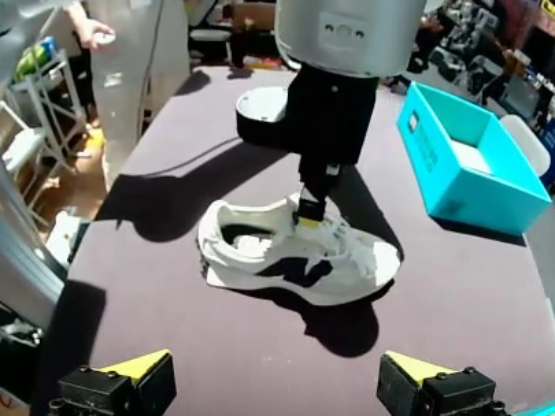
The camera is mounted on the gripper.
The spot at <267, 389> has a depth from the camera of 310 mm.
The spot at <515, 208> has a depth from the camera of 472 mm.
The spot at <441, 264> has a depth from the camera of 461 mm.
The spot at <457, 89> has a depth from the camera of 3327 mm.
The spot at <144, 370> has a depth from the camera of 82 mm.
